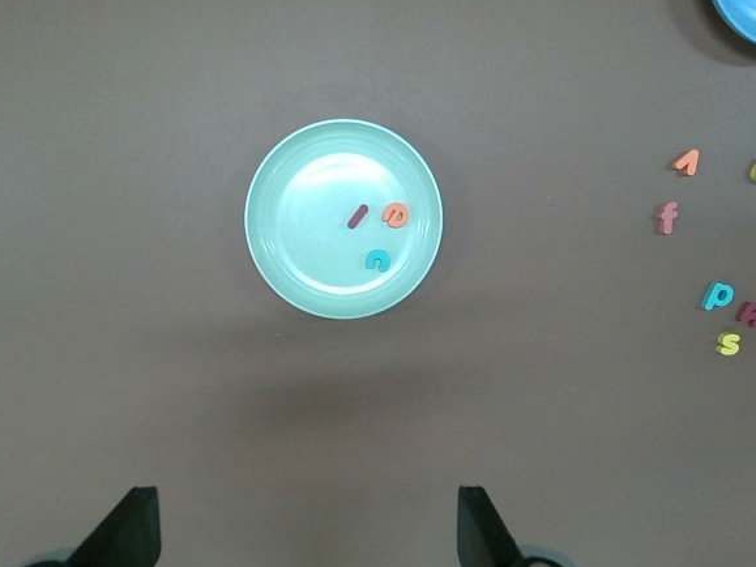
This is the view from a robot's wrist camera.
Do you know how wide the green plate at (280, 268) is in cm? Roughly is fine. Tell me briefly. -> Just about 20cm.
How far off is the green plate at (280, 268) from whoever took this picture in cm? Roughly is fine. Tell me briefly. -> Close to 53cm.
